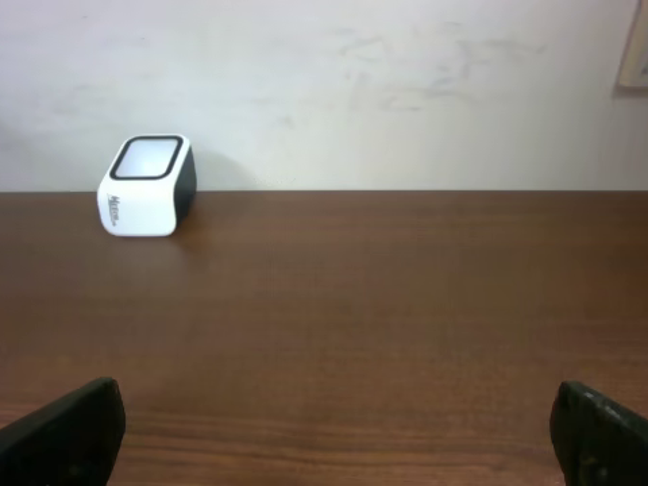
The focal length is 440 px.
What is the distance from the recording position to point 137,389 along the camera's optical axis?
32.7cm

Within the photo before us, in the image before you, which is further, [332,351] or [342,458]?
[332,351]

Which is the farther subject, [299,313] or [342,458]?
[299,313]

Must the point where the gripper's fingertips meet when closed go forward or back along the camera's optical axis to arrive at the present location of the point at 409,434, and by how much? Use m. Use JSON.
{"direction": "forward", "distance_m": 0.193}

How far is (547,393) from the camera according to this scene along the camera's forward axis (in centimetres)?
31.3

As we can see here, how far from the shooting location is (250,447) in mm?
282

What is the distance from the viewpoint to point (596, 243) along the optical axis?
49.6cm

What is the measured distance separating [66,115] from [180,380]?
46.3cm

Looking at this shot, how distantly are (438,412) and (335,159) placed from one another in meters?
0.401

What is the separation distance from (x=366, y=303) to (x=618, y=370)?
20.8 centimetres

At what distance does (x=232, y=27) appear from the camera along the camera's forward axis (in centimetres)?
54.3

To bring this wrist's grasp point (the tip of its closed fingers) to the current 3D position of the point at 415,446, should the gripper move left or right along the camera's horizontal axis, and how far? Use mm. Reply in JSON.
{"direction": "right", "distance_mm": 57}

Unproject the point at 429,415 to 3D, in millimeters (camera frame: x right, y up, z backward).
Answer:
(73, -119, -300)

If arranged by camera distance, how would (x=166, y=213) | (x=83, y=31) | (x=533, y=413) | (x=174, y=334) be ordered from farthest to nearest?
(x=83, y=31)
(x=166, y=213)
(x=174, y=334)
(x=533, y=413)

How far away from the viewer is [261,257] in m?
0.486

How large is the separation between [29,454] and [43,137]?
684mm

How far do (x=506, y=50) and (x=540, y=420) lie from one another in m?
0.444

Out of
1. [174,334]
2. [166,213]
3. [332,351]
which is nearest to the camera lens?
[332,351]

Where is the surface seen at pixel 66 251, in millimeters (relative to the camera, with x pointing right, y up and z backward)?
(-295, -10, -508)

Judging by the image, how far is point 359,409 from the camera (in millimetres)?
306

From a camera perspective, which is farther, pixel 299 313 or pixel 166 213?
pixel 166 213

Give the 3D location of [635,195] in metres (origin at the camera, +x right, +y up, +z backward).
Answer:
(0.446, 0.069, -0.610)

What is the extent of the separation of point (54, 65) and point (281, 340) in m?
0.493

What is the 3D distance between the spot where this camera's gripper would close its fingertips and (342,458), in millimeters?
205

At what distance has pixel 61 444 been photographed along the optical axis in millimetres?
76

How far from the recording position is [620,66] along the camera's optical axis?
1.760 ft

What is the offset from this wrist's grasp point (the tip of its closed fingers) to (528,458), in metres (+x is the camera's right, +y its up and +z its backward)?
(0.126, -0.100, -0.174)
